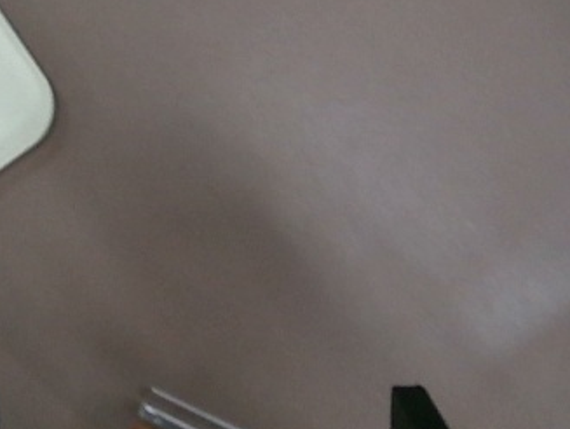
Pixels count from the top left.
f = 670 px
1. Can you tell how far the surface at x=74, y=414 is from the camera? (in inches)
I'd say 18.5 inches.
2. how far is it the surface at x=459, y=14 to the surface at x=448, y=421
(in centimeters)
~27.4 centimeters
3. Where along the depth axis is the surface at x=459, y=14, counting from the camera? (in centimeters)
45.2 centimeters from the camera.
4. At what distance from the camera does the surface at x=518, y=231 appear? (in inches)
Roughly 18.1 inches.
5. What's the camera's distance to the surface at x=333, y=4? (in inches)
About 17.8 inches.
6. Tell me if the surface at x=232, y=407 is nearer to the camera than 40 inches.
Yes.
